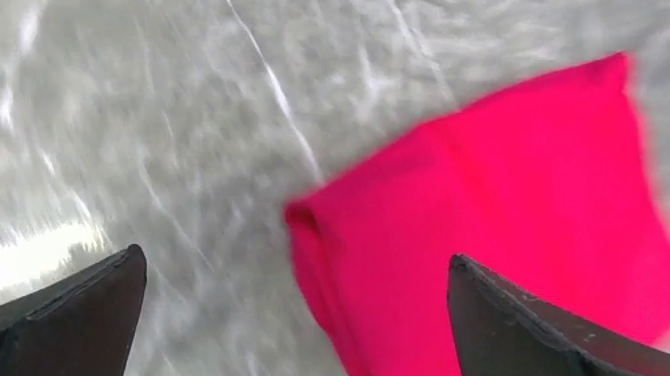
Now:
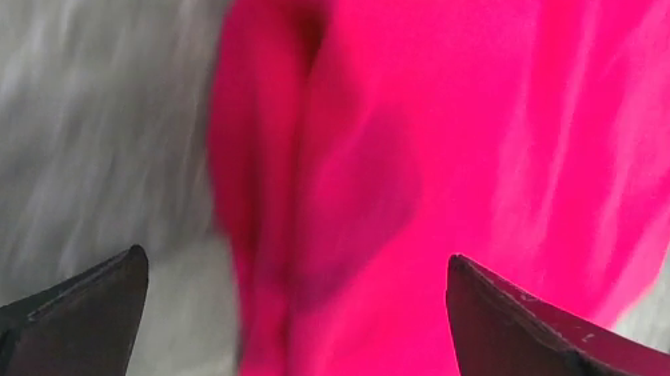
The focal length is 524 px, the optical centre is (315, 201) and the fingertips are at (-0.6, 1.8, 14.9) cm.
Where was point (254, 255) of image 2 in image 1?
[339, 335]
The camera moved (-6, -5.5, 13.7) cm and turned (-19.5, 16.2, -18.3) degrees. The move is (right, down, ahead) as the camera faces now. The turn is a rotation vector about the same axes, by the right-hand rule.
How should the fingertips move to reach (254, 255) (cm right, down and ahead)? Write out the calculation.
In image 1: (339, 335)
Lens distortion: small
Corrected for the turn = (339, 335) rotated by (19.5, -16.2, 18.3) degrees = (175, 134)
Disparity in y = 134 - 255 = -121 px
Pixels from centre = 134 - 201 = -67 px
Depth = (focal length · move down - pixels from centre · move ahead) / disparity = (524 · (-5.5) - (-67) · 13.7) / (-121) = (-2882 - (-917.9)) / (-121) = -1964.1 / (-121) = 16.2 cm
Right of the camera = (x - centre x) · depth / focal length = (254 - 315) · 16.2 / 524 = -1.9 cm
Down from the camera = (y - centre y) · depth / focal length = (255 - 201) · 16.2 / 524 = 1.7 cm
From the fingertips = (right, down, depth) - fingertips = (-1.9, 1.7, 16.2) - (-0.6, 1.8, 14.9) = (-1.3, -0.1, 1.3) cm
Would the fingertips close on that exact spot? maybe
